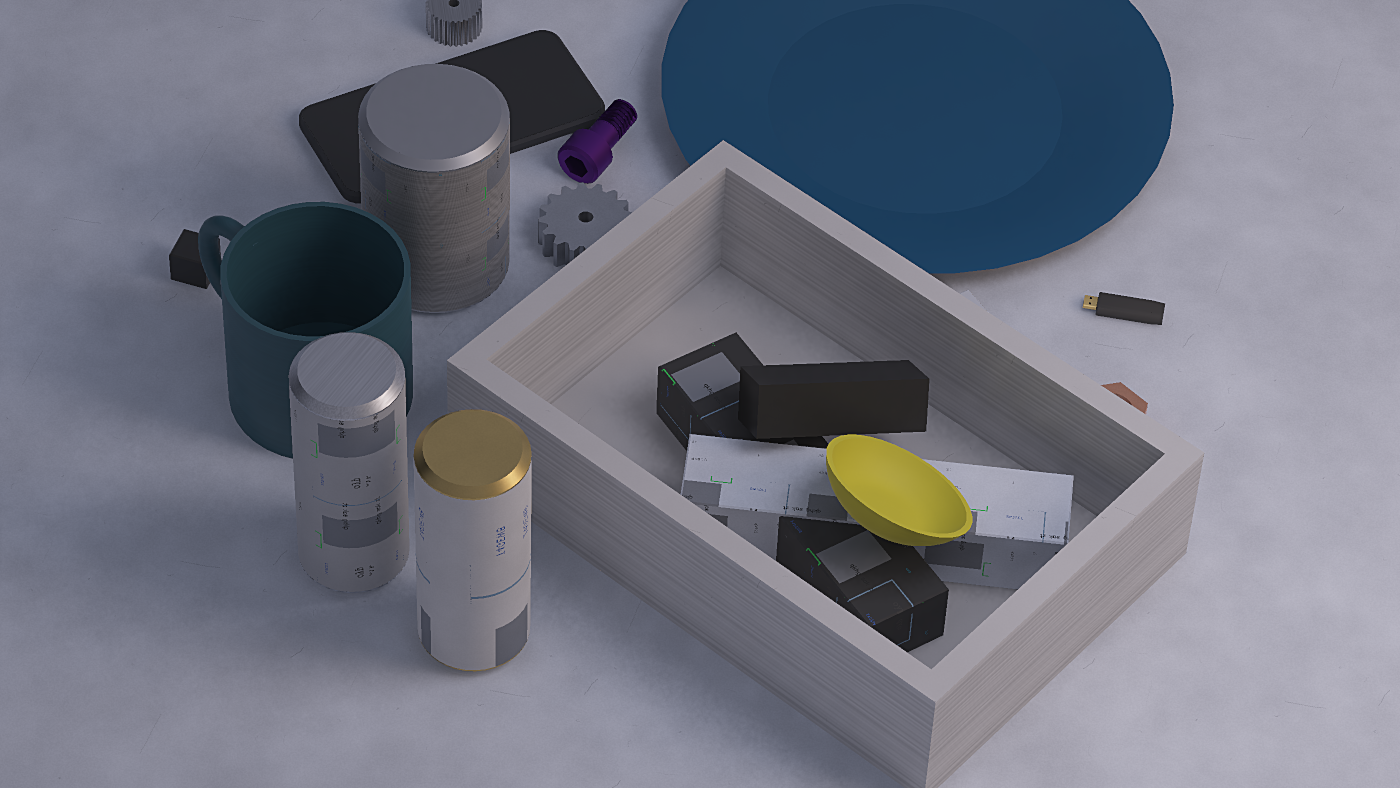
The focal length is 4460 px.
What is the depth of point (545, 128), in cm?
231.3
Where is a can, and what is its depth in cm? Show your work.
Pixel: (440, 179)
Opposite edges: (434, 64), (434, 312)
Apparent size = 312 - 64 = 248 px
True size ≈ 12.6 cm
Distance = focal length · true size / apparent size = 4460 · 12.6 / 248 = 226.6 cm
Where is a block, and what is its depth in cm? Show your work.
Pixel: (833, 399)
Opposite edges: (739, 402), (928, 395)
Apparent size = √((928 - 739)² + (402 - 395)²) = 189 px
True size ≈ 9.1 cm
Distance = focal length · true size / apparent size = 4460 · 9.1 / 189 = 214.7 cm
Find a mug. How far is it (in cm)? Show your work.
Pixel: (302, 295)
Opposite edges: (225, 342), (410, 305)
Apparent size = √((410 - 225)² + (342 - 305)²) = 189 px
True size ≈ 9.1 cm
Distance = focal length · true size / apparent size = 4460 · 9.1 / 189 = 214.7 cm
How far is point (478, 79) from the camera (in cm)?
219.1
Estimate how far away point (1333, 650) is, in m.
2.114
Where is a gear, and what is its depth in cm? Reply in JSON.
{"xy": [577, 220], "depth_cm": 225.9}
